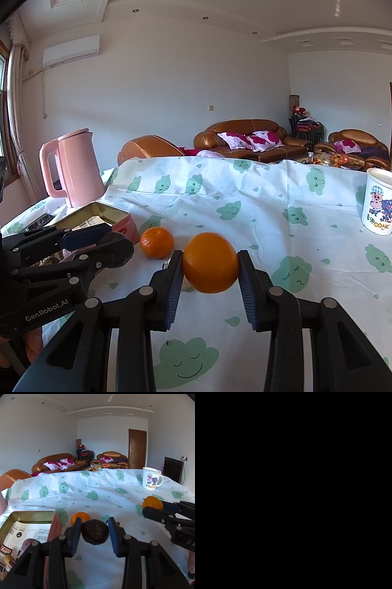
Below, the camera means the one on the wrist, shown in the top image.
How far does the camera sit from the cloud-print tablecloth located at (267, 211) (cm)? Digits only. 30.9
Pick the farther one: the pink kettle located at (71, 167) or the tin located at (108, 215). pink kettle
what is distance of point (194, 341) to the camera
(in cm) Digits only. 12.8
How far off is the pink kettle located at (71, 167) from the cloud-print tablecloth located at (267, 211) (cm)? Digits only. 51.2
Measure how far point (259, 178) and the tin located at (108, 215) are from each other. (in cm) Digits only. 32.9
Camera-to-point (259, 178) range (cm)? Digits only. 38.7
